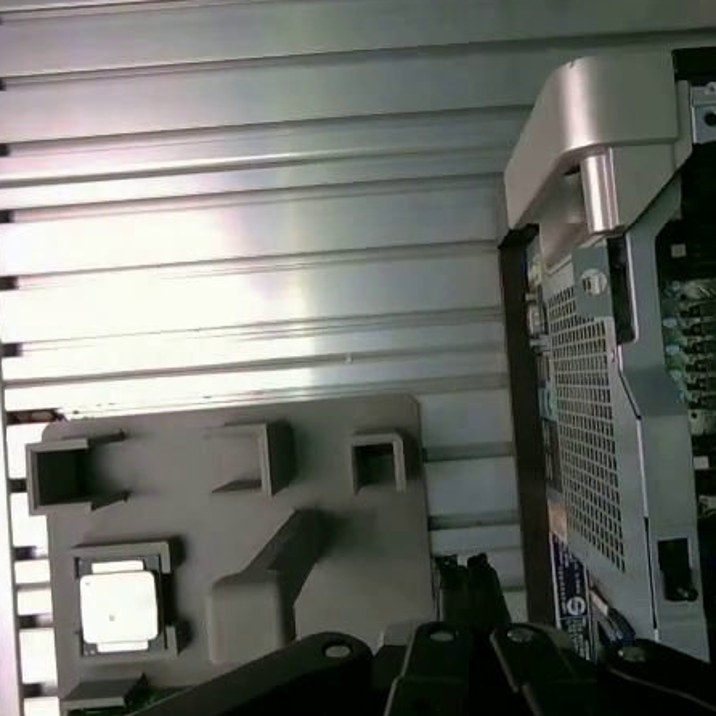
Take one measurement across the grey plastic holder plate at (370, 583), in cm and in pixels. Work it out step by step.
True size ≈ 21.8 cm
Edge pixels: (50, 560), (426, 529)
Apparent size = √((426 − 50)² + (560 − 529)²) = 377 px
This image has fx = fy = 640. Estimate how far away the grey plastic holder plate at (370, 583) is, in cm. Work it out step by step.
Distance = focal length × true size / apparent size = 640 × 21.8 / 377 = 37.0 cm
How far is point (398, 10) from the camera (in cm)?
37.4
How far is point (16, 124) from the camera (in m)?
0.375
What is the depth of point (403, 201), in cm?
37.2
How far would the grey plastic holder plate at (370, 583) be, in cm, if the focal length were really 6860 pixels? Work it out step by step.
Distance = focal length × true size / apparent size = 6860 × 21.8 / 377 = 396.7 cm
